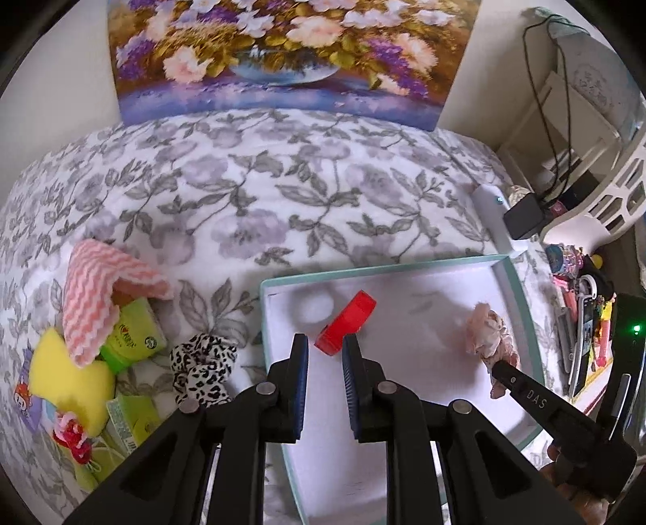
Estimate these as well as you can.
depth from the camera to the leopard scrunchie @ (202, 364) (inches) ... 6
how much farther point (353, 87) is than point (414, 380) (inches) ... 4
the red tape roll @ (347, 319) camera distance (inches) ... 7
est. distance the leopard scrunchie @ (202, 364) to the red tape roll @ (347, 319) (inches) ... 4
